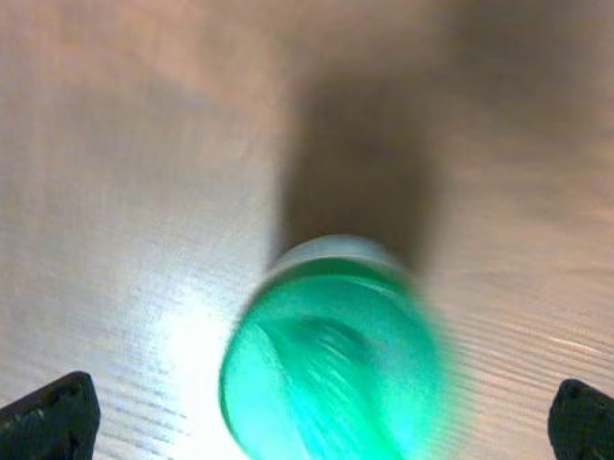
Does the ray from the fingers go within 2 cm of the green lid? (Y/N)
Y.
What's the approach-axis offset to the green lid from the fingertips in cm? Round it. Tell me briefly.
2 cm more.
